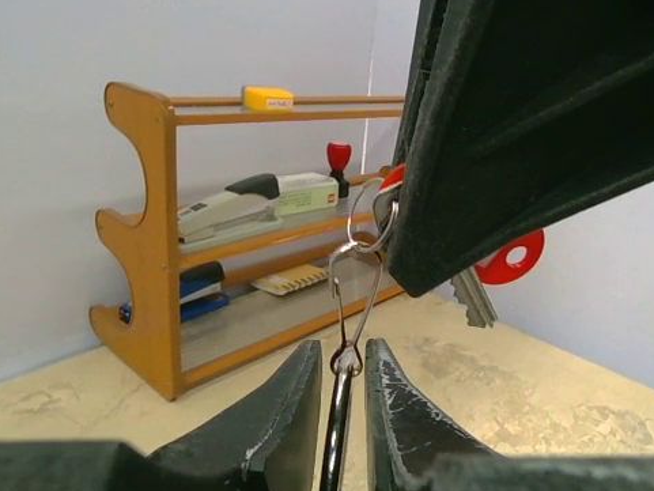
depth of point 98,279 66.9 centimetres.
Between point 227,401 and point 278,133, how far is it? 40.3 centimetres.
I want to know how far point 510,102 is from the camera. 10.0 centimetres.
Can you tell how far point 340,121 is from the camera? 87.8 centimetres.
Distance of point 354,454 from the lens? 50.1 centimetres.
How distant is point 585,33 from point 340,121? 80.2 centimetres.
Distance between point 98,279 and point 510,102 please 65.3 centimetres.
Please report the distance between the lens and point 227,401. 56.6 centimetres.
